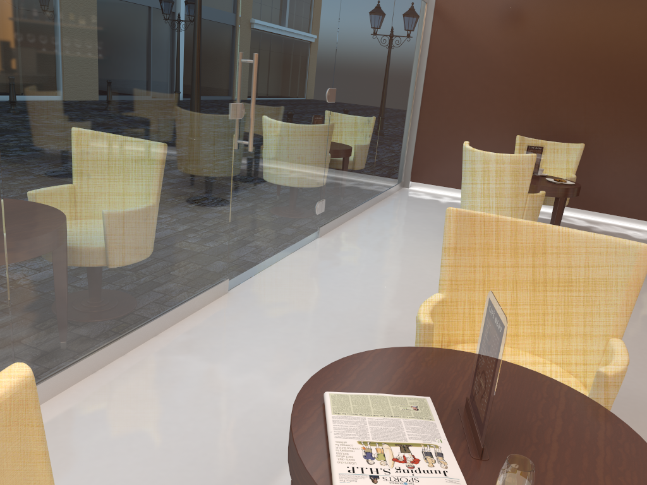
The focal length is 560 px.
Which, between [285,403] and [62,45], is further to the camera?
[285,403]

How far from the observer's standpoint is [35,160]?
7.04ft

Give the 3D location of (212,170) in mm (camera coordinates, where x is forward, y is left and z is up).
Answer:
(3326, 658, 429)

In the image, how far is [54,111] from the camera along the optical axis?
85.9 inches

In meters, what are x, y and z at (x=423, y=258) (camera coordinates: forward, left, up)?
(4.95, -0.88, -0.14)

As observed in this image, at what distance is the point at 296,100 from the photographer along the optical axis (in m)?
4.23

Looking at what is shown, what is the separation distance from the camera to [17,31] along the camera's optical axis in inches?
77.6

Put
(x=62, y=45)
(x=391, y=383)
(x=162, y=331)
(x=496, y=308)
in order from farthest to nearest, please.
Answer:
1. (x=162, y=331)
2. (x=62, y=45)
3. (x=391, y=383)
4. (x=496, y=308)

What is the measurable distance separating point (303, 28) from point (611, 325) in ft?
10.0

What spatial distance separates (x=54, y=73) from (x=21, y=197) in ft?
1.61

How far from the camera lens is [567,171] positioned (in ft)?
20.7

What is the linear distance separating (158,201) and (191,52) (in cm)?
79

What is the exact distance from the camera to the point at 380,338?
10.9 ft

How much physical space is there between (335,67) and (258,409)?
327cm

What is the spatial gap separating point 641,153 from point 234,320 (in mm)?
5891

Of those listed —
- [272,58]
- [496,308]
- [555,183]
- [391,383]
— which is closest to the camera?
[496,308]

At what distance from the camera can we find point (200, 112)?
3.10 m

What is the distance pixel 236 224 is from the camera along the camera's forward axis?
12.2 ft

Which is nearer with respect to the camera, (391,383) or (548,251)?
(391,383)

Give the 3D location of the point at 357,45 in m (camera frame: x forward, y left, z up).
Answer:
(5.24, -0.32, 1.85)

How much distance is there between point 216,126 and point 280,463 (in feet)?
6.37

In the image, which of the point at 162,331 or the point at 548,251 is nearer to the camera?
the point at 548,251

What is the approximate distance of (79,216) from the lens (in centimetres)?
241
